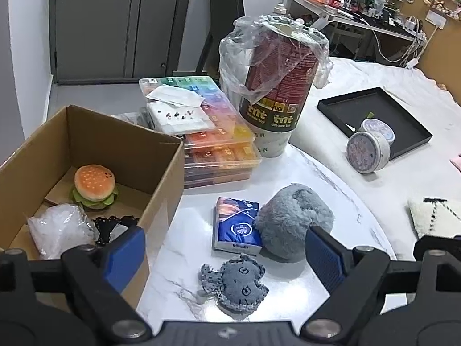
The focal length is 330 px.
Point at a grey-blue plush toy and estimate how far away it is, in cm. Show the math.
Position in the image: (283, 222)
Endpoints: (265, 249), (319, 197)
Size in pixels = √((319 - 265)² + (249 - 197)²) = 75 px
Actual size ≈ 8.8 cm
Distance = focal length × actual size / size in pixels = 330 × 8.8 / 75 = 38.7 cm
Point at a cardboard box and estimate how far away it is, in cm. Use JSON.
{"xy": [144, 159], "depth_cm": 38.0}
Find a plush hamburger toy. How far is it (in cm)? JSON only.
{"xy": [95, 190], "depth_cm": 35.0}
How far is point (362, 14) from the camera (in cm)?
183.8
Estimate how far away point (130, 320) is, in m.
0.06
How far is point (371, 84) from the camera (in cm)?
154.7
